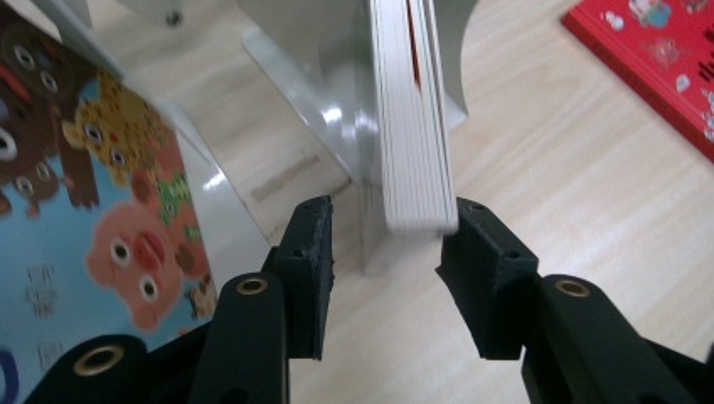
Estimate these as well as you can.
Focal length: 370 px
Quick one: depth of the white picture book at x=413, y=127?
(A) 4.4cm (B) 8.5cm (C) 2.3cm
(B) 8.5cm
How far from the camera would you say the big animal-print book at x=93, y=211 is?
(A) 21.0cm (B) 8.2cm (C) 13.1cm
(C) 13.1cm
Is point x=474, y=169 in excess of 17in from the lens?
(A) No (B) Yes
(A) No
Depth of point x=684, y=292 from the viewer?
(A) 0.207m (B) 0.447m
(A) 0.207m
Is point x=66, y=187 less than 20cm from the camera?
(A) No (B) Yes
(B) Yes
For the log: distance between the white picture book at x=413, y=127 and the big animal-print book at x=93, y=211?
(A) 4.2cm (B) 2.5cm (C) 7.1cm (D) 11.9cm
(D) 11.9cm
